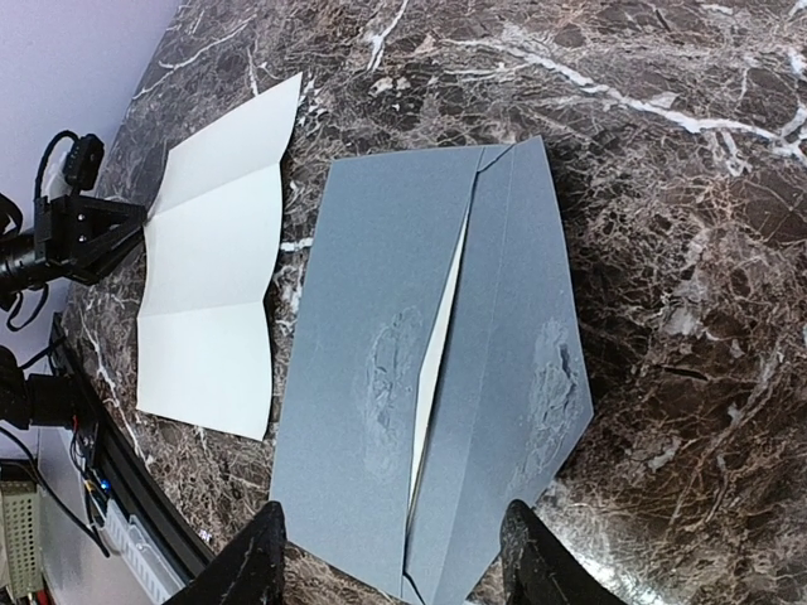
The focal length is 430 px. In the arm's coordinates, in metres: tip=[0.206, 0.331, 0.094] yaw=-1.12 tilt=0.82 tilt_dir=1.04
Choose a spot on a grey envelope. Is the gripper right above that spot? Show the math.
Grey envelope: at (511, 412)
Going straight down, the gripper lands at: (489, 473)
Offset right in the picture ≈ 0.008 m
Offset up in the picture ≈ 0.024 m
Picture right, in the arm's axes = (cos(yaw), sin(yaw)) = (cos(-1.12), sin(-1.12)) = (0.436, -0.900)
Picture up, in the arm's axes = (-sin(yaw), cos(yaw)) = (0.900, 0.436)
Move = offset right × picture right + offset up × picture up = 0.008 × (0.436, -0.900) + 0.024 × (0.900, 0.436) = (0.025, 0.003) m
Target = tip + move = (0.206, 0.331) + (0.025, 0.003) = (0.231, 0.334) m
Distance to move = √(0.025² + 0.003²) = 0.025 m
Lined up (within 0.02 m)? 0.025 ≥ 0.02, so no
